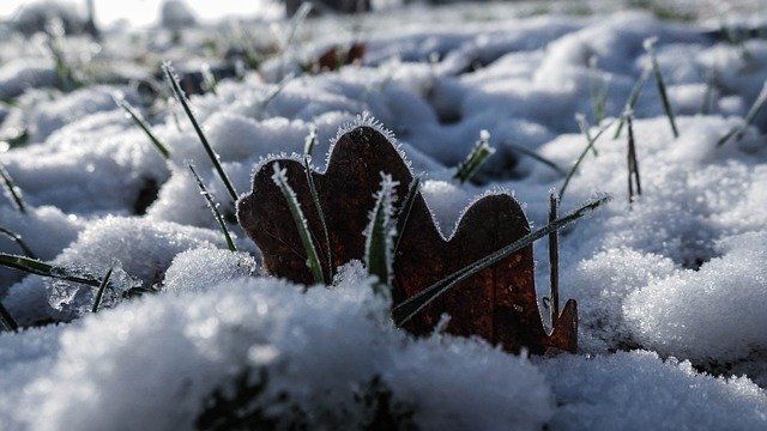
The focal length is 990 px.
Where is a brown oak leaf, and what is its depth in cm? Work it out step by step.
Location: (417, 246)
Edge pixels: (257, 174), (575, 322)
Size in the image = sqrt((575 - 257)^2 + (322 - 174)^2) = 351 px
Physical size: about 6.5 cm
Distance = focal length * physical size / size in the image = 990 * 6.5 / 351 = 18.3 cm
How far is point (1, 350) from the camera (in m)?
0.162
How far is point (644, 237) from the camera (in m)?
0.231
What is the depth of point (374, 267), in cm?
15.8
